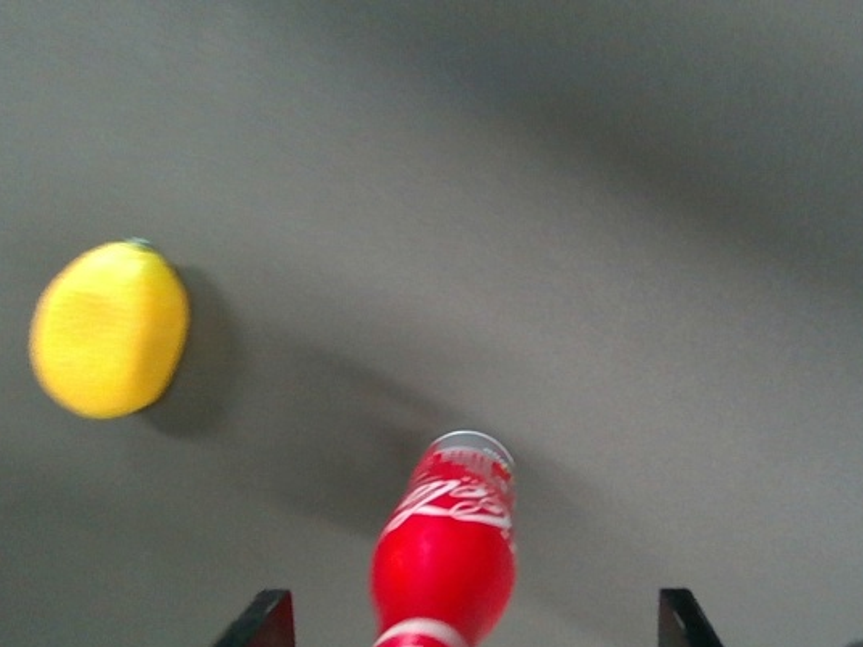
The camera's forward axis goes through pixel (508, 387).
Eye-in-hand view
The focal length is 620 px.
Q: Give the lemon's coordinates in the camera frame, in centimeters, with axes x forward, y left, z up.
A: (25.8, 16.7, 2.5)
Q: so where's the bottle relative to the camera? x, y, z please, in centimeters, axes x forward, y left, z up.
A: (17.2, 1.8, -5.6)
